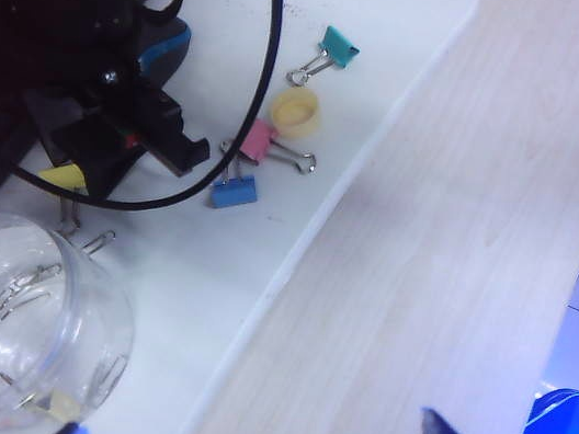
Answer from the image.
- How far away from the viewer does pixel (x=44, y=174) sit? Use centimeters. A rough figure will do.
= 32
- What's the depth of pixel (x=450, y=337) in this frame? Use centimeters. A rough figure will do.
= 31
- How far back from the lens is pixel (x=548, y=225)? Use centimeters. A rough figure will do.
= 33
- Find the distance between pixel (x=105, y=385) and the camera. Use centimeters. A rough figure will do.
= 26
